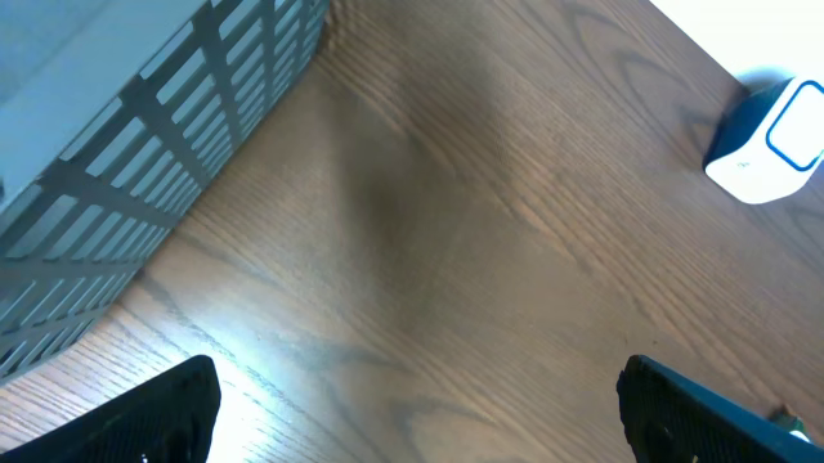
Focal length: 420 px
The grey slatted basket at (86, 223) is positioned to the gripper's left.
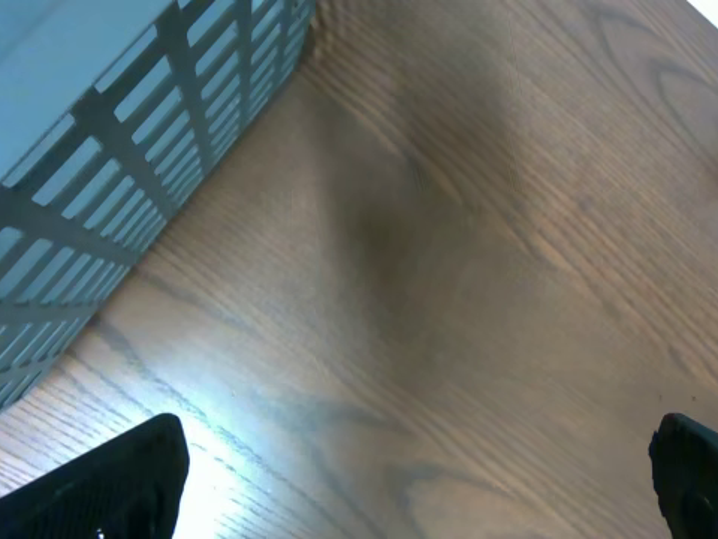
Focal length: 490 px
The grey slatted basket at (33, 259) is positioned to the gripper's left.
